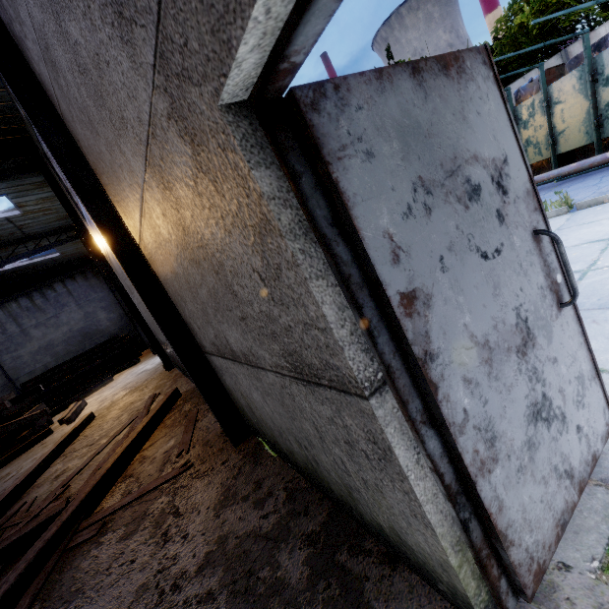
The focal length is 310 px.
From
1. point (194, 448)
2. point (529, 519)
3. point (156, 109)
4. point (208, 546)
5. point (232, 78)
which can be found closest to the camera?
point (232, 78)

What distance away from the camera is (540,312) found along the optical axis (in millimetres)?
1514

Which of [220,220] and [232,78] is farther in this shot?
[220,220]

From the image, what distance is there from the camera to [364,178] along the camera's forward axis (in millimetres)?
1041

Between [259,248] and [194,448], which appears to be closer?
[259,248]

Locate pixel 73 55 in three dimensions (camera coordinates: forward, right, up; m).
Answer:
(1.75, -1.27, 1.37)

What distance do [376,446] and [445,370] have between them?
1.28 ft

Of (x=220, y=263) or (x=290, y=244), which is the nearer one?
(x=290, y=244)

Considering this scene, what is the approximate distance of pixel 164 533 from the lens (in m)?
2.89

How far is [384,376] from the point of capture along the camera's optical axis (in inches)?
43.6

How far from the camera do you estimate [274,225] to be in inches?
38.6

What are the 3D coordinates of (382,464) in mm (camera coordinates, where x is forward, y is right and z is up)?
(1248, 310, -639)

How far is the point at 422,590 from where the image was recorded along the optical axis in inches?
60.3

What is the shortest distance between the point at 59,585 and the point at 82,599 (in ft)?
1.82

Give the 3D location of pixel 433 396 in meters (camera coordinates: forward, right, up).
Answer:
(1.13, 0.46, -0.33)

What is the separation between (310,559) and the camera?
1968 millimetres

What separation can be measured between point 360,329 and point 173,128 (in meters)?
1.03

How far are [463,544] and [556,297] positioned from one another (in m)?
1.24

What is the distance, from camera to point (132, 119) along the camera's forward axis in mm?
1516

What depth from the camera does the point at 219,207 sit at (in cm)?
123

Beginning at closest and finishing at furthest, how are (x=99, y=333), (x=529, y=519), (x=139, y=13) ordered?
(x=139, y=13) < (x=529, y=519) < (x=99, y=333)

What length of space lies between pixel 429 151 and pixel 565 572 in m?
1.94

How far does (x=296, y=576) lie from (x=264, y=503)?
0.77 metres
